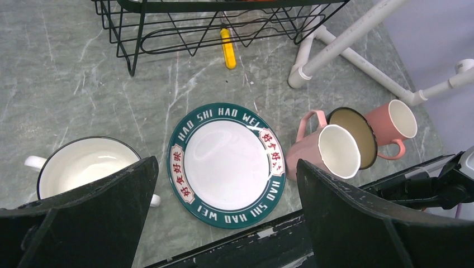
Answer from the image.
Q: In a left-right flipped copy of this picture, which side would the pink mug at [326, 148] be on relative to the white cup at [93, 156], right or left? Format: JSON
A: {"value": "left"}
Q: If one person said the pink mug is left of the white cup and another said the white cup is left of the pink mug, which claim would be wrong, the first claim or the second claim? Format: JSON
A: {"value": "the first claim"}
